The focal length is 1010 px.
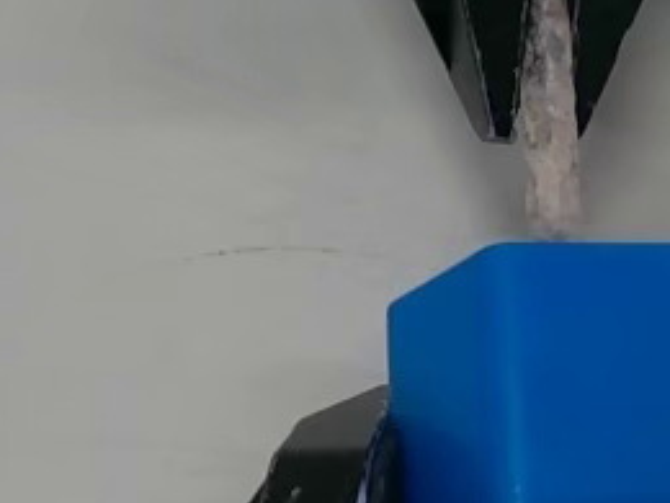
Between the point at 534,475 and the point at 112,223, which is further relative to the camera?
the point at 112,223

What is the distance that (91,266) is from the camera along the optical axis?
0.12m

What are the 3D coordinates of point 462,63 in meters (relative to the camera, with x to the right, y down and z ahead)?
(0.013, -0.019, 0.104)

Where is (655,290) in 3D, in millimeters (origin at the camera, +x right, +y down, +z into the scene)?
(26, 3, 80)

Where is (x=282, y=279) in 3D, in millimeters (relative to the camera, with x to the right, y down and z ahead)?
(-6, 3, 116)

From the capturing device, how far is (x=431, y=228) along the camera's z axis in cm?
11.6

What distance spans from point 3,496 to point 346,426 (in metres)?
0.04

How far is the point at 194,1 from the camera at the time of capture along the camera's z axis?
0.438ft

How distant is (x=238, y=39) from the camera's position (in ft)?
0.43

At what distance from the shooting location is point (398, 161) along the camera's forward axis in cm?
12.1

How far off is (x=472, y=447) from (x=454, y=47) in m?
0.05

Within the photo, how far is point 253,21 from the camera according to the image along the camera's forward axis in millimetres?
131

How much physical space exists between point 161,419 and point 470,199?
1.66 inches

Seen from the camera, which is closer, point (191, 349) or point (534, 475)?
point (534, 475)

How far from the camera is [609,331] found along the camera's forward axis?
0.08 m

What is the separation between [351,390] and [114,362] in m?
0.03

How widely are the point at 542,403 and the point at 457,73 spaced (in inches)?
1.73

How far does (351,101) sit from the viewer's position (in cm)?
12.5

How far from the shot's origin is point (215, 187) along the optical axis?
0.12 metres
